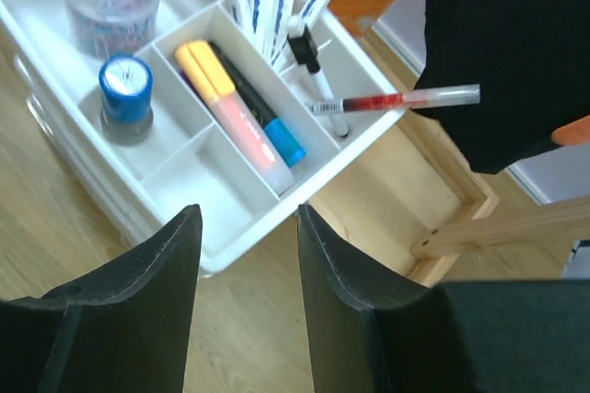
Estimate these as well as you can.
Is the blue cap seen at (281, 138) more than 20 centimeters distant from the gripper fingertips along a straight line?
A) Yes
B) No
B

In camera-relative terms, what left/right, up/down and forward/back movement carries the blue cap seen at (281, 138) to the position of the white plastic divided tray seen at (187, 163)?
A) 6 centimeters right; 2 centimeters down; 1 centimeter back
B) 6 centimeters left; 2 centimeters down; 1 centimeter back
B

